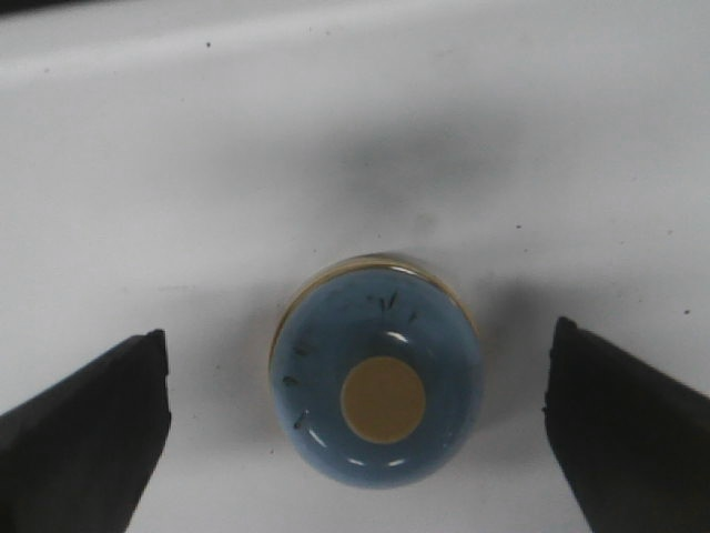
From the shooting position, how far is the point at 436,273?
0.562 feet

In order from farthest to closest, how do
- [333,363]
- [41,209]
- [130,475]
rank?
[41,209] → [333,363] → [130,475]

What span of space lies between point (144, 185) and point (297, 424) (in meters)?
0.088

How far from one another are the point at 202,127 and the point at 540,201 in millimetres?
108

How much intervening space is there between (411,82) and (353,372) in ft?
0.302

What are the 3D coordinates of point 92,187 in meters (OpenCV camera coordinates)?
(-0.082, -0.017, 0.170)

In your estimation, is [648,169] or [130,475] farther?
[648,169]

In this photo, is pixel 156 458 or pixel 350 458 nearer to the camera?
pixel 156 458

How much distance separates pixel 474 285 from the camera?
17.1cm

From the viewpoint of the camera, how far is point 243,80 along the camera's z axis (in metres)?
0.171

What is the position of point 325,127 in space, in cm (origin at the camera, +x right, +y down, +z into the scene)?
(-1.0, -3.6, 17.1)

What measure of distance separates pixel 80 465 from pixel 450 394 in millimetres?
89

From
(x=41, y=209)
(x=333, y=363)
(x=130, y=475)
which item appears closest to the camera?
(x=130, y=475)

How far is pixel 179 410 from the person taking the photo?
17.0 centimetres

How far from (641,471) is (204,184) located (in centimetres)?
13.7

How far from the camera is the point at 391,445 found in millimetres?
135

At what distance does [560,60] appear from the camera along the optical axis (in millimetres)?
171

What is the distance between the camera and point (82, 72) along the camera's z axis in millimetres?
170

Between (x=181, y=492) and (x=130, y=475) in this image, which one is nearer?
(x=130, y=475)

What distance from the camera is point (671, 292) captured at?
171mm

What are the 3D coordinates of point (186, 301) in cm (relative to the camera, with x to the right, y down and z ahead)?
(-5.3, 1.9, 17.0)

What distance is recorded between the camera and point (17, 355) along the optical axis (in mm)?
170

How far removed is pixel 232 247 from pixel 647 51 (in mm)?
143
